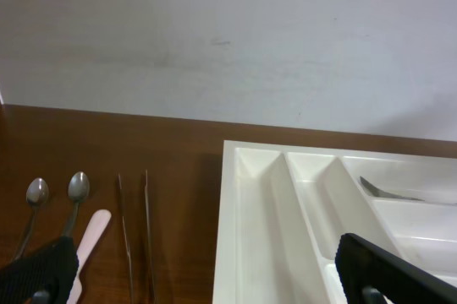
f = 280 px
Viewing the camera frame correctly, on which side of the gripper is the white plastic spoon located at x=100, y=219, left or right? left
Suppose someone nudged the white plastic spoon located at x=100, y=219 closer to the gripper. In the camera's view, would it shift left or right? right
